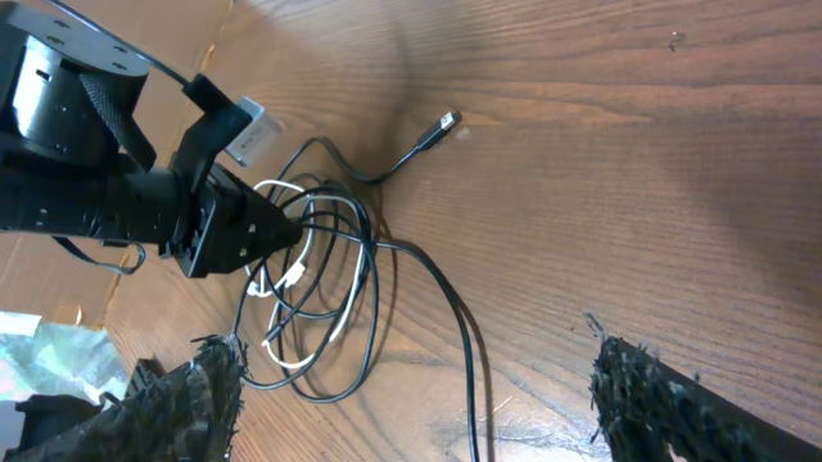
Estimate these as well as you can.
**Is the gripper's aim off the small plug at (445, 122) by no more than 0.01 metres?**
No.

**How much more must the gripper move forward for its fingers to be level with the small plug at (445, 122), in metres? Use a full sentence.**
The gripper's remaining advance to be level with the small plug at (445, 122) is 0.283 metres.

